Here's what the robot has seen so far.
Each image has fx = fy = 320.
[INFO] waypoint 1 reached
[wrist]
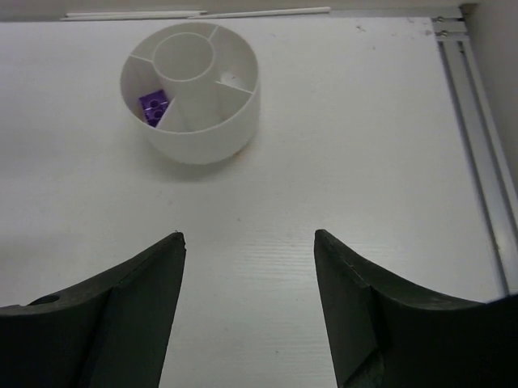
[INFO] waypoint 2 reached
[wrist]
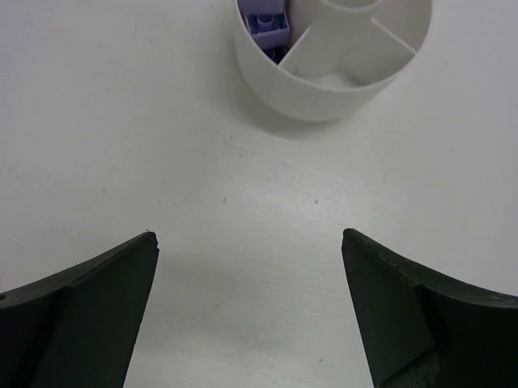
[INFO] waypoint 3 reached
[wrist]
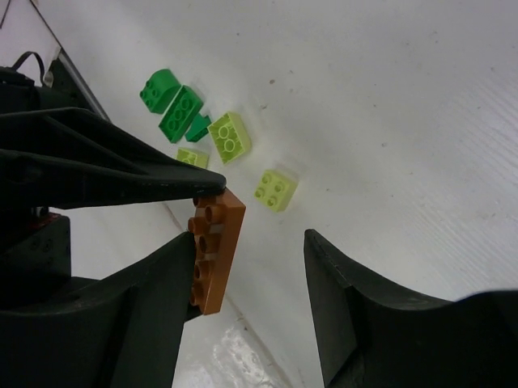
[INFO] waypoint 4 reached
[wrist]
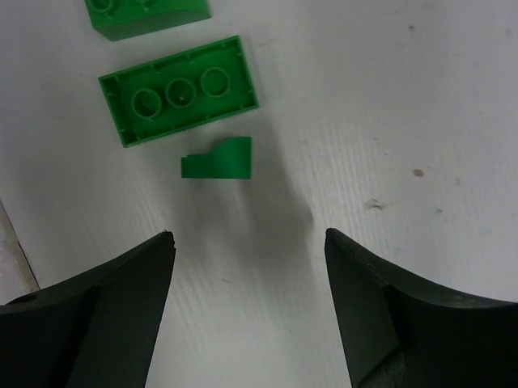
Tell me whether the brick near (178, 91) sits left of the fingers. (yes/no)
Yes
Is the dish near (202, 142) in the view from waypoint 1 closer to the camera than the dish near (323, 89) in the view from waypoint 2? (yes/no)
No
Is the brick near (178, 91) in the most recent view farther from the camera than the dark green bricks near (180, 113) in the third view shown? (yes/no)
No
